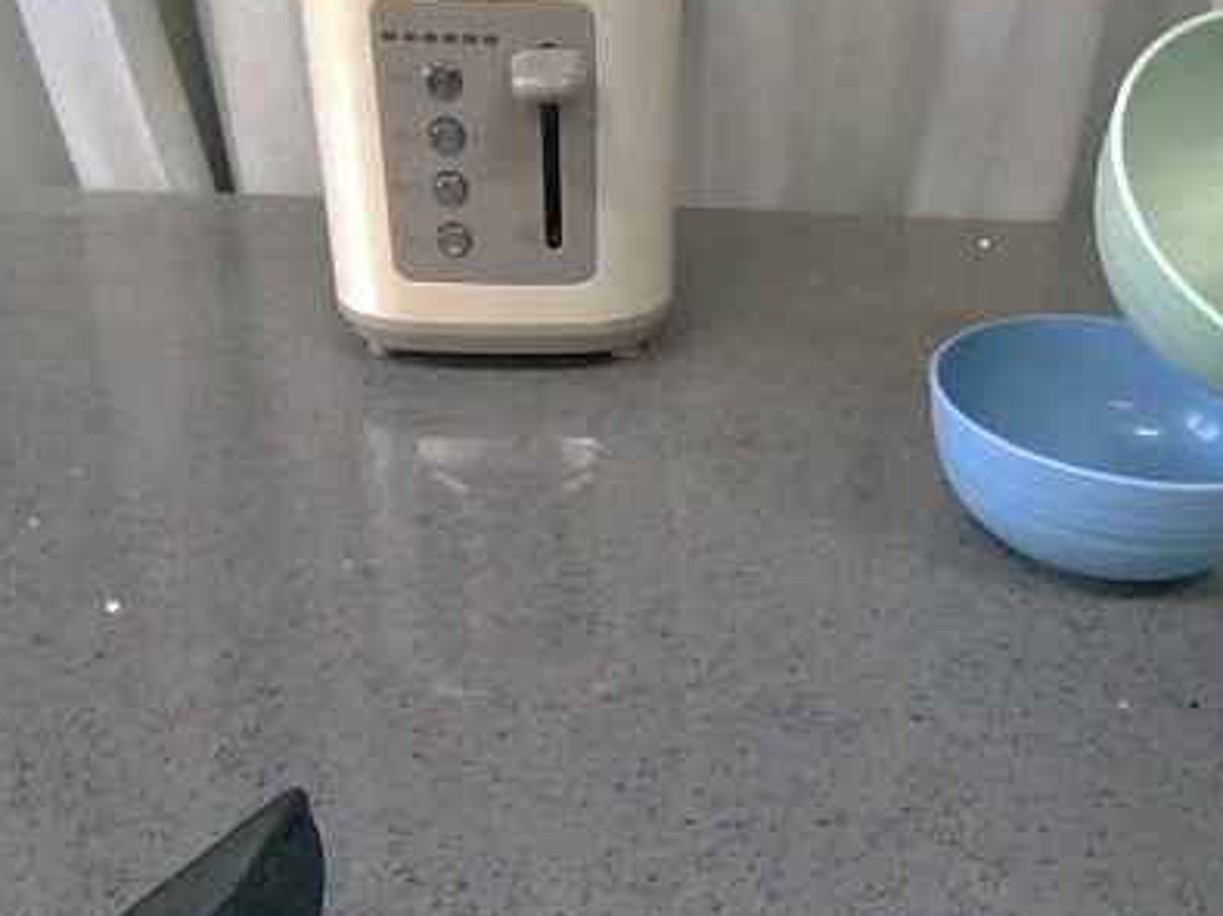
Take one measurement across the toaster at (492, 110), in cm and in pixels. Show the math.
Real size ~ 14.4 cm
Edges: (315, 110), (675, 110)
Apparent size = 675 - 315 = 360 px
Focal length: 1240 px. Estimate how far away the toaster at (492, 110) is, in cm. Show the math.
Distance = focal length * real size / apparent size = 1240 * 14.4 / 360 = 49.6 cm
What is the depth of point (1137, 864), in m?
0.315
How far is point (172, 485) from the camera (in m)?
0.457
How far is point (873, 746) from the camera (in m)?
0.349
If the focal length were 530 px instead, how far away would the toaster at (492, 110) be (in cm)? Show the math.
Distance = focal length * real size / apparent size = 530 * 14.4 / 360 = 21.2 cm
